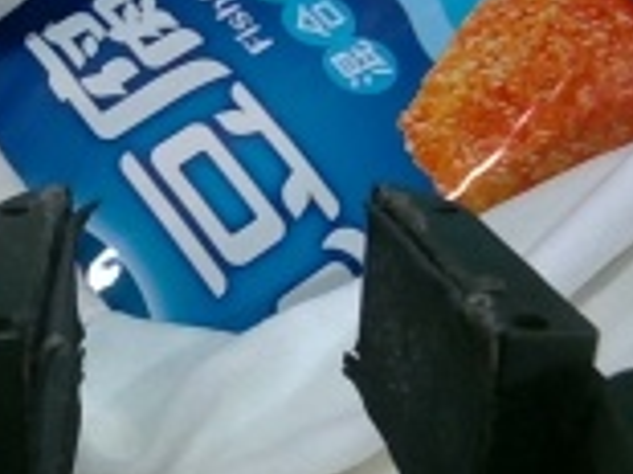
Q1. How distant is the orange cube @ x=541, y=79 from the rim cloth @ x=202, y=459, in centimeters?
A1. 13.0

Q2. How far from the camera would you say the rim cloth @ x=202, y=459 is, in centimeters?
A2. 14.2

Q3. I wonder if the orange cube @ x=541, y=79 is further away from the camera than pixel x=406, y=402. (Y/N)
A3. Y

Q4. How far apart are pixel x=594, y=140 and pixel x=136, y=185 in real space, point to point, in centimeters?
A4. 11.2

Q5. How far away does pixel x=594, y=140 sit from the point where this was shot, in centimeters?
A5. 22.8

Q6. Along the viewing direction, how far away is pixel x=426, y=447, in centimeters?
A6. 9.0

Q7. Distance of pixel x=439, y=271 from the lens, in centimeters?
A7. 8.8

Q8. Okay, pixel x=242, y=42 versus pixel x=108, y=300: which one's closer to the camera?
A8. pixel x=108, y=300

